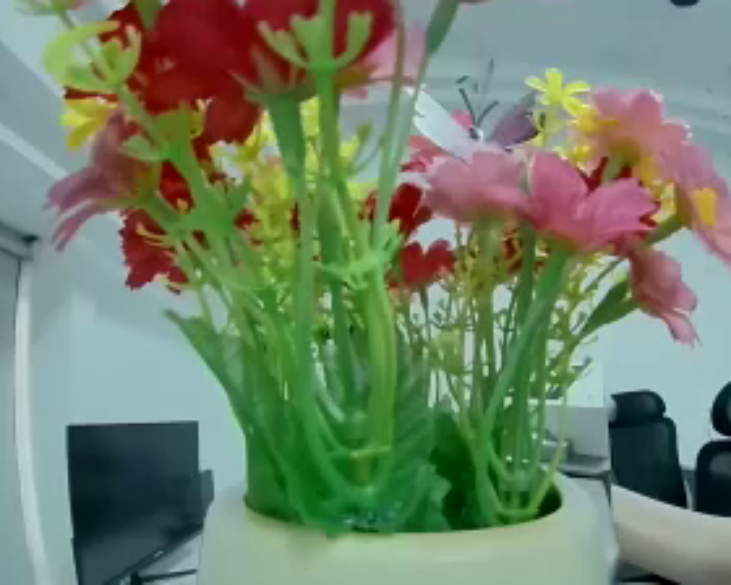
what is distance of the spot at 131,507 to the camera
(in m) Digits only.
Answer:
0.799
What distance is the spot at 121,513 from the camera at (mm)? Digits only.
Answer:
754
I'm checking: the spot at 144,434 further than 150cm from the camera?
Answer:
Nope.
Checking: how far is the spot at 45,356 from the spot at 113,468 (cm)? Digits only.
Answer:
44.9
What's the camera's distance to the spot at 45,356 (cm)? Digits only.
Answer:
97.1
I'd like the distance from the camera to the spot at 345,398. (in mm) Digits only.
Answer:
65
